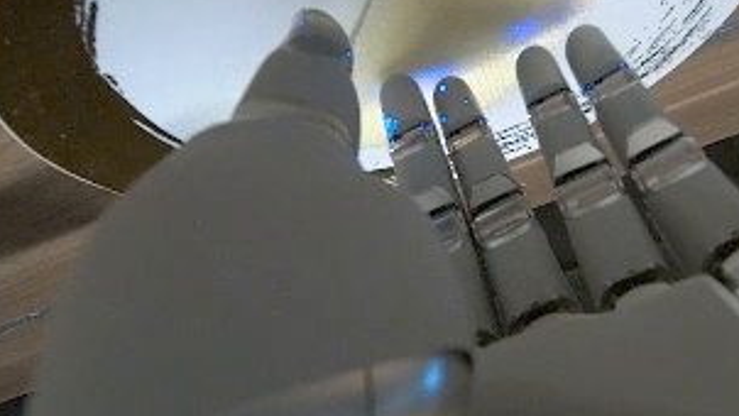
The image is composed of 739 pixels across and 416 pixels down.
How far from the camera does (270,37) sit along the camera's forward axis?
0.552ft

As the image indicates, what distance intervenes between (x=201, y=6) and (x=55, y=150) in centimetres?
7.4

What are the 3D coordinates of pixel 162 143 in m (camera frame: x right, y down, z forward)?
(-0.073, -0.023, 0.220)

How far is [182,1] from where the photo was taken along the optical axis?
0.151 meters

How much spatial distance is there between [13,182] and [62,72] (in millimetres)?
97

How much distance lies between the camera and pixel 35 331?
49.6 centimetres

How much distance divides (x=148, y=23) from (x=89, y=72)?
0.026 metres

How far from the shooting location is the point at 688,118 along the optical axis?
38.7 centimetres

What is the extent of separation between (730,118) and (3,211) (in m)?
0.488

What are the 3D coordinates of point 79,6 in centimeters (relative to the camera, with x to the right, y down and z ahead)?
(-6.7, -4.5, 14.6)

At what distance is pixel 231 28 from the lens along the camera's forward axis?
0.535ft

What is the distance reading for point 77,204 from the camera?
0.278 metres

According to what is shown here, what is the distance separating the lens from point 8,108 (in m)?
0.168

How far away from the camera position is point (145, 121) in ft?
0.667

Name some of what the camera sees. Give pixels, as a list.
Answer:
- sponge (439,1)
